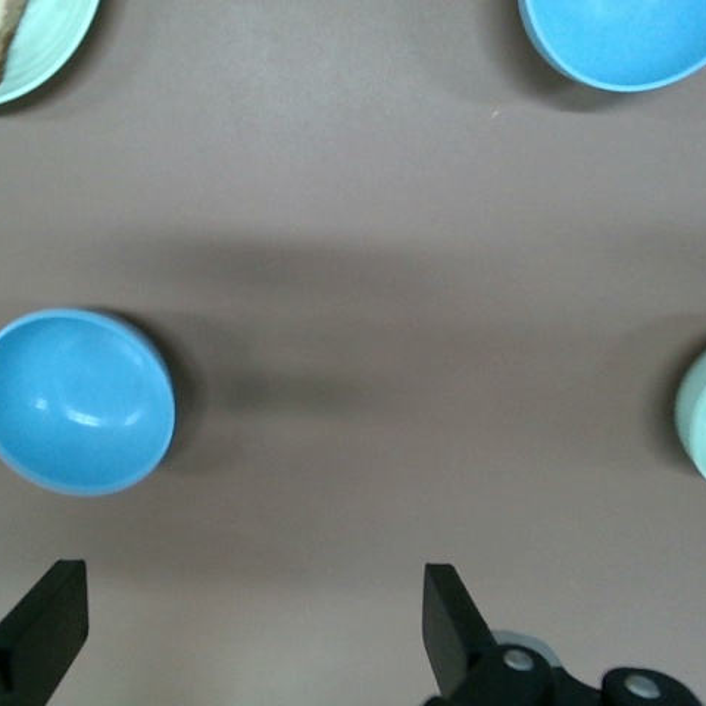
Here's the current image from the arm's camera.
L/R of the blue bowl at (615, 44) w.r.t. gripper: Right
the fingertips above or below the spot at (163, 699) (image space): Above
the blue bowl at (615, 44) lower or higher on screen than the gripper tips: Higher
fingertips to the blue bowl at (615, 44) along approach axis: 202mm
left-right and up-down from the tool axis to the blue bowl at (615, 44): Right: 206mm / up: 237mm
